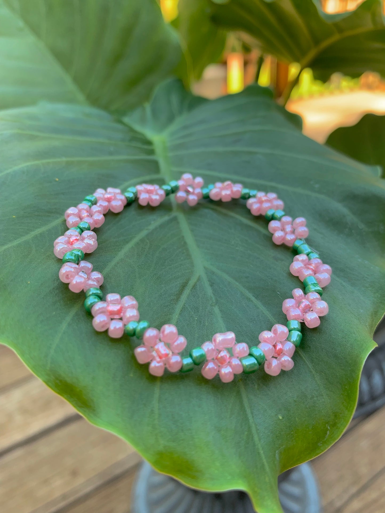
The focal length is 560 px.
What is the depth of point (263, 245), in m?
0.14
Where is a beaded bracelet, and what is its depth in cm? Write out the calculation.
Location: (169, 335)
Opposite edges: (54, 242), (319, 318)
Apparent span = sqrt((319 - 54)^2 + (318 - 242)^2) = 276 px
True span: about 6.0 cm
Depth = focal length * true span / apparent span = 560 * 6.0 / 276 = 12.2 cm
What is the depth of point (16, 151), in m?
0.14
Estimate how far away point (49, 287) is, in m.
0.12
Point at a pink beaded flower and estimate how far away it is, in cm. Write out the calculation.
Location: (161, 349)
Opposite edges: (148, 371), (175, 326)
Apparent span = sqrt((175 - 148)^2 + (371 - 326)^2) = 52 px
True span: about 1.0 cm
Depth = focal length * true span / apparent span = 560 * 1.0 / 52 = 10.8 cm
